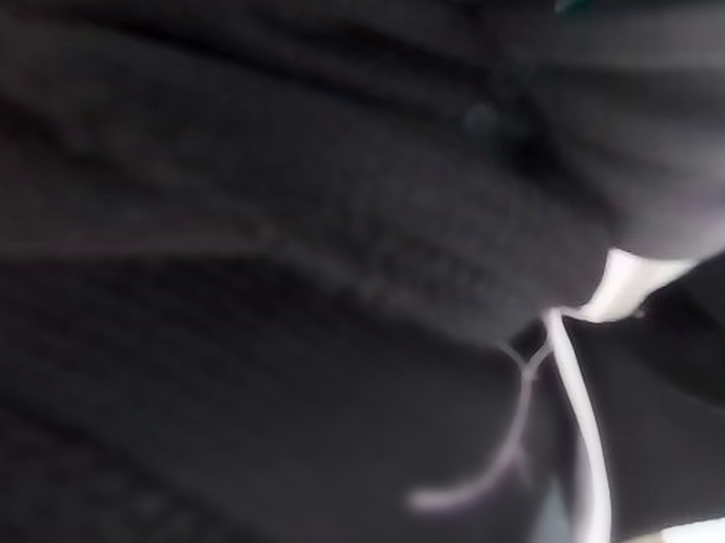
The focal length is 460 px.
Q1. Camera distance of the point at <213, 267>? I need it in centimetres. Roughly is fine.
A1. about 8 cm

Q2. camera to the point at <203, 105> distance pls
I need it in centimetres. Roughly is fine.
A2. about 8 cm

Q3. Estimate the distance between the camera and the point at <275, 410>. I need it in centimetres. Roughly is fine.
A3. about 8 cm

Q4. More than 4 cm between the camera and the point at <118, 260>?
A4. yes

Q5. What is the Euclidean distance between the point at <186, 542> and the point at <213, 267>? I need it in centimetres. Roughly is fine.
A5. about 4 cm

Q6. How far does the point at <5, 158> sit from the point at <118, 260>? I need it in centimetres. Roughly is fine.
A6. about 2 cm

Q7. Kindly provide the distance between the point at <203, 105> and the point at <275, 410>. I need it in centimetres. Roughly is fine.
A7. about 5 cm

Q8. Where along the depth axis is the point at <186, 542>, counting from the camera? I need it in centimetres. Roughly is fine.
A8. about 7 cm

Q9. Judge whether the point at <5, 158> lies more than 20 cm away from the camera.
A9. no

